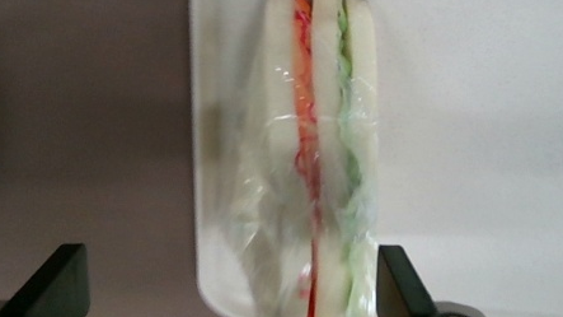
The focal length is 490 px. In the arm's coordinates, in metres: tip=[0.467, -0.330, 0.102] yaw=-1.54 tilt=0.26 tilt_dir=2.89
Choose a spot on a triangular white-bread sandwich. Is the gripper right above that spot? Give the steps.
Triangular white-bread sandwich: at (320, 177)
Spot straight below the gripper: (250, 175)
Offset right in the picture: about 0.028 m
Offset up in the picture: about 0.005 m
Picture right, in the arm's axes = (cos(yaw), sin(yaw)) = (cos(-1.54), sin(-1.54)) = (0.031, -1.000)
Picture up, in the arm's axes = (-sin(yaw), cos(yaw)) = (1.000, 0.031)
Move = offset right * picture right + offset up * picture up = 0.028 * (0.031, -1.000) + 0.005 * (1.000, 0.031) = (0.006, -0.028) m
Target = tip + move = (0.467, -0.330) + (0.006, -0.028) = (0.473, -0.358) m
Length of the move = sqrt(0.006^2 + (-0.028)^2) = 0.029 m
Lined up (within 0.02 m)? 0.029 >= 0.02, so no
